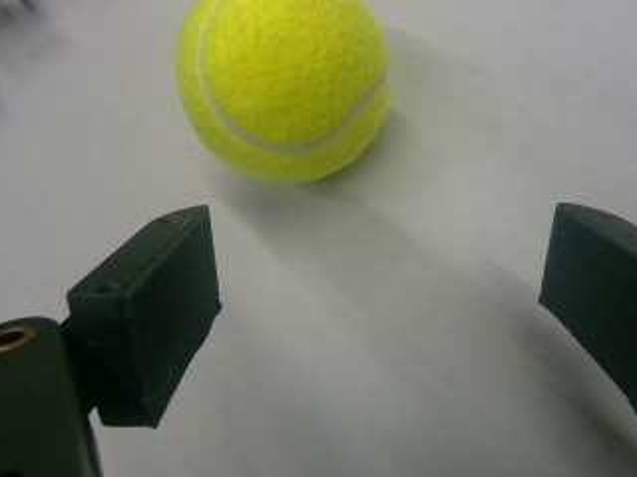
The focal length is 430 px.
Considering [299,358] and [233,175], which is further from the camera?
[233,175]

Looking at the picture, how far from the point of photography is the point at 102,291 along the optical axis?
69 mm

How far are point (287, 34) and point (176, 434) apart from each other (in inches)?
4.75

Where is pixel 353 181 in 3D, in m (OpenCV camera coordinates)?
(0.013, -0.020, 0.154)

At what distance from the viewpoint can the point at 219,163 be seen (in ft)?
0.60

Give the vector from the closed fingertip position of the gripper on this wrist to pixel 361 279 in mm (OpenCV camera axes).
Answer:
(-3, 6, 25)

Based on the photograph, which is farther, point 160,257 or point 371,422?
point 371,422

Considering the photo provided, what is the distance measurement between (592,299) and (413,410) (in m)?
0.06

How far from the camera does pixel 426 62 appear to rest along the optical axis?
165 mm

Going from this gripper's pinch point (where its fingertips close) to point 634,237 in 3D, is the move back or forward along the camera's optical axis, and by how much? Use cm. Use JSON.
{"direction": "back", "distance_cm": 3.8}

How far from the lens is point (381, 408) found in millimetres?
117

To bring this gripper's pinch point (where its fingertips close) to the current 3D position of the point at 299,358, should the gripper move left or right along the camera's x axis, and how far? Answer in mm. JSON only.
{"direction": "left", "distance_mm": 23}

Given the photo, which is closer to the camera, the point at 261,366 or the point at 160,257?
the point at 160,257

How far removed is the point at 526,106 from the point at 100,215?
178 millimetres

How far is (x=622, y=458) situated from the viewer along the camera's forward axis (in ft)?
0.30

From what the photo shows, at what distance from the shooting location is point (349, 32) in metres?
0.11

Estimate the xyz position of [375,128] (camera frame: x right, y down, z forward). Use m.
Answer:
(0.018, -0.034, 0.131)

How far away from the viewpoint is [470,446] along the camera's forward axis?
10.4 cm

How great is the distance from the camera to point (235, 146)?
0.405 feet

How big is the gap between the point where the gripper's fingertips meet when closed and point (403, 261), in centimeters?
2.4

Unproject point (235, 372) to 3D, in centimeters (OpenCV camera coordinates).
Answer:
(-2.6, 4.2, 13.8)

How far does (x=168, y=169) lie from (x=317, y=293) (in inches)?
3.80

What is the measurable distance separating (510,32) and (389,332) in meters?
0.12

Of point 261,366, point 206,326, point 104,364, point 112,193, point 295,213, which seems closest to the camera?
point 104,364

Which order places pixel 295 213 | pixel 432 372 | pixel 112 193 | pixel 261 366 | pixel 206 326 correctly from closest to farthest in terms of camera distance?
1. pixel 206 326
2. pixel 432 372
3. pixel 261 366
4. pixel 295 213
5. pixel 112 193

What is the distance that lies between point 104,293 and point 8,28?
1.156ft

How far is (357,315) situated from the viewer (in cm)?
13.1
